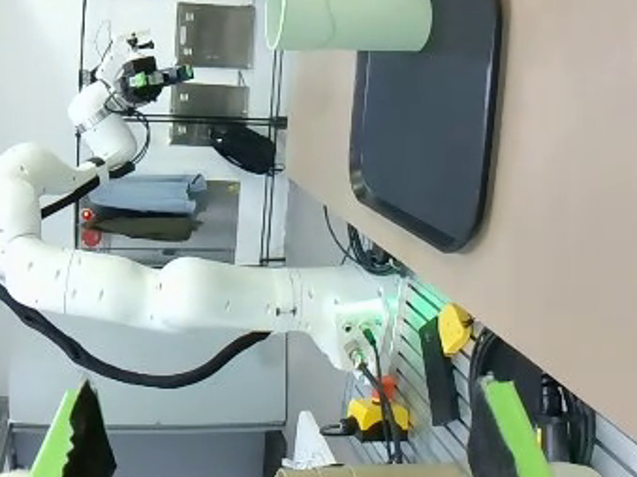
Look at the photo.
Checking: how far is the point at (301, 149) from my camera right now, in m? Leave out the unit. 1.166
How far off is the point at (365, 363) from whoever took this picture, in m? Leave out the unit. 1.117
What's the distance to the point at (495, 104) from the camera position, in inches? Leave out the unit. 21.8
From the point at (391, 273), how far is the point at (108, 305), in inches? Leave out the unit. 18.1
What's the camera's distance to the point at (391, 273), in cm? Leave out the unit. 110.8
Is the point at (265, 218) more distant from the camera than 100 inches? Yes.
